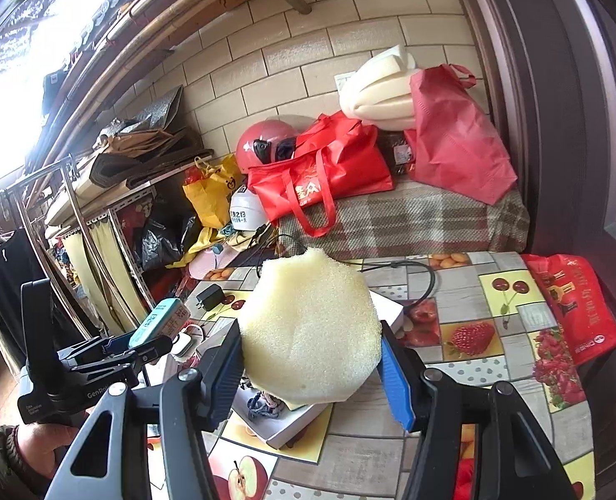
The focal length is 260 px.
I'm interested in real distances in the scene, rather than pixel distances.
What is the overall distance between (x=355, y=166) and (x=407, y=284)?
0.319 meters

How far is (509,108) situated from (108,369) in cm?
92.2

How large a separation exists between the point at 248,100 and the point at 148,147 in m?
0.456

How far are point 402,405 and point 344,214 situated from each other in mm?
653

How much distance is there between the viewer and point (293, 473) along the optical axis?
237mm

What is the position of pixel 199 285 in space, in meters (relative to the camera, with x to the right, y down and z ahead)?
(-0.329, 0.107, 0.727)

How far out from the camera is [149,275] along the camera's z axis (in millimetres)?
1093

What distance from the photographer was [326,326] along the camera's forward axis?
106 millimetres

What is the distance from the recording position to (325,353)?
10.2cm

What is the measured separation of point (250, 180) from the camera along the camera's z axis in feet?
2.508

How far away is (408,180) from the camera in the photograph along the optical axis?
2.281ft

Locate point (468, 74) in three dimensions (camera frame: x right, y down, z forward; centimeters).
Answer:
(51.3, -57.3, 56.7)

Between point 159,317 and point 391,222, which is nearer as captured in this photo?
point 159,317

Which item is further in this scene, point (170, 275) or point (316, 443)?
point (170, 275)

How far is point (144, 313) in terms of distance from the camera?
1.069 metres

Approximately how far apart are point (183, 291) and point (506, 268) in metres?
1.156

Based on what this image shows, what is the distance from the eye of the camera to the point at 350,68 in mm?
762

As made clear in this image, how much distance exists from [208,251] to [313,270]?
972 millimetres

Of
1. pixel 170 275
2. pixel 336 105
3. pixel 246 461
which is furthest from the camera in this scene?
pixel 170 275

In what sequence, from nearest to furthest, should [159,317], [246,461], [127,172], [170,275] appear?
1. [159,317]
2. [246,461]
3. [127,172]
4. [170,275]

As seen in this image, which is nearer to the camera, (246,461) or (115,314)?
(246,461)

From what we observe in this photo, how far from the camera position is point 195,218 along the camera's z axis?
3.227 ft

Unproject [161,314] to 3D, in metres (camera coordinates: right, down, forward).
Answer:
(-0.148, 0.064, 0.225)
